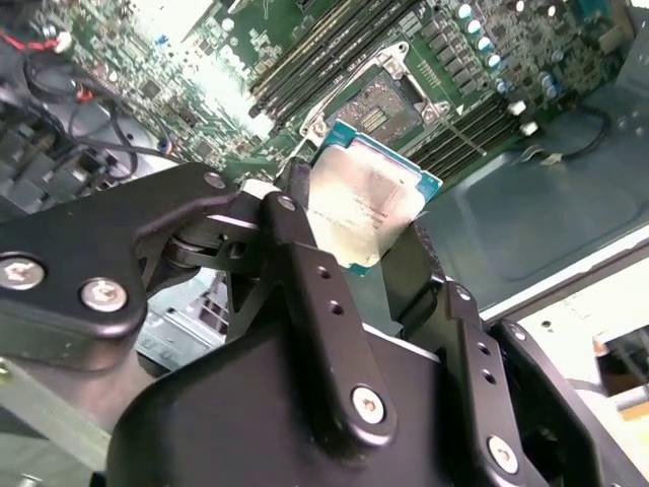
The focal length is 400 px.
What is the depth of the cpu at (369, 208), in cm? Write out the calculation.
True span: about 4.3 cm
Endpoints: (310, 173), (403, 229)
Span in pixels = sqrt((403 - 310)^2 + (229 - 173)^2) = 109 px
Depth = focal length * true span / span in pixels = 400 * 4.3 / 109 = 15.8 cm
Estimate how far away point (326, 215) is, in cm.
15.3
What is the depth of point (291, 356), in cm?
7.5
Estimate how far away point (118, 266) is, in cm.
7.0
